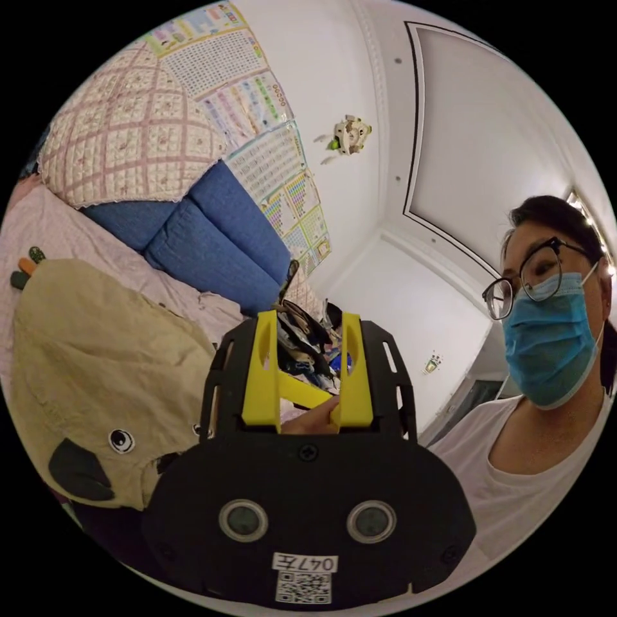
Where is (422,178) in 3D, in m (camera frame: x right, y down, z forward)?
(1.608, -1.951, 1.897)

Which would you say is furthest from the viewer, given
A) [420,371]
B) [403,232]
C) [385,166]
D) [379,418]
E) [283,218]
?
[403,232]

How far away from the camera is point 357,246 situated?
3.358 meters

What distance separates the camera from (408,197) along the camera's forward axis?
7.818 ft

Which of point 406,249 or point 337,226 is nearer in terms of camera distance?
point 337,226

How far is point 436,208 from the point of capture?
7.209 feet

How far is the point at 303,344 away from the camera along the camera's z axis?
1086mm

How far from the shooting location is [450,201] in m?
1.889

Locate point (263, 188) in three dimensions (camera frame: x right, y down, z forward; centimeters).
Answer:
(-43.2, -110.4, 135.8)

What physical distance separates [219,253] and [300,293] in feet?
3.857

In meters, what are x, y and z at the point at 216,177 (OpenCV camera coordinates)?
(-0.536, -0.752, 0.756)

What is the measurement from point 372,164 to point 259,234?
7.039 feet

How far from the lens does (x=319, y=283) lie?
3.248 metres

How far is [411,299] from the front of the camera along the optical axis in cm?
311.2

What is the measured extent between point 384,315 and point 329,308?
3.360 feet

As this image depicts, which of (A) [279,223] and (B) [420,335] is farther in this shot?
(B) [420,335]

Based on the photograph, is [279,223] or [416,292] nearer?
[279,223]

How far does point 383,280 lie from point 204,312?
10.646ft

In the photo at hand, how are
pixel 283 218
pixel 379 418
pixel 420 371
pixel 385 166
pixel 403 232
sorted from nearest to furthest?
1. pixel 379 418
2. pixel 283 218
3. pixel 385 166
4. pixel 420 371
5. pixel 403 232

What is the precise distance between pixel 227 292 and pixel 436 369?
336.0 centimetres

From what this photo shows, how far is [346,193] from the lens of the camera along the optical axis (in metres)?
2.121

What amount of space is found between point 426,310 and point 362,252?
1.717 metres

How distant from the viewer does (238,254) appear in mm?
1093
